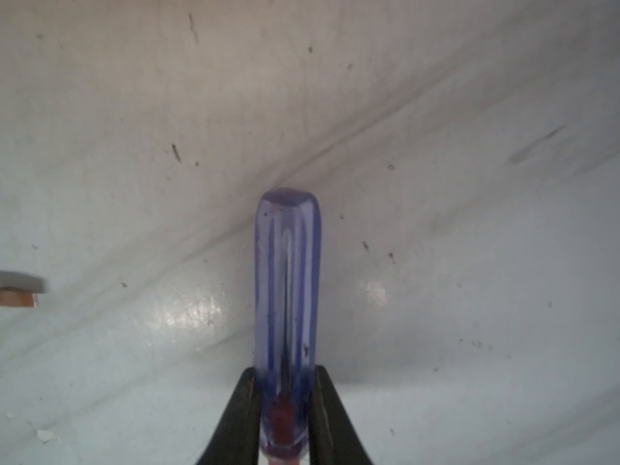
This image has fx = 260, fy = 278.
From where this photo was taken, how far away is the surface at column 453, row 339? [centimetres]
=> 10.0 cm
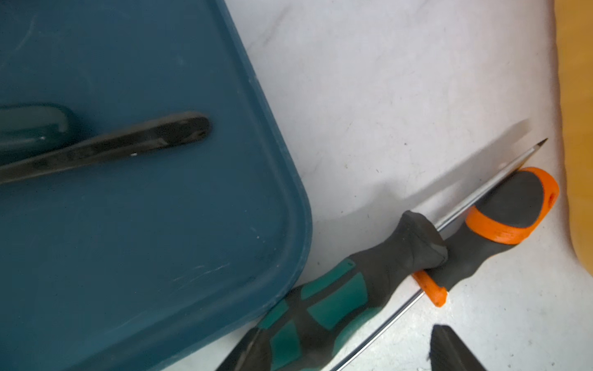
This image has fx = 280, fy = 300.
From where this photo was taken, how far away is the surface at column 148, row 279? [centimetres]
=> 12.3 cm
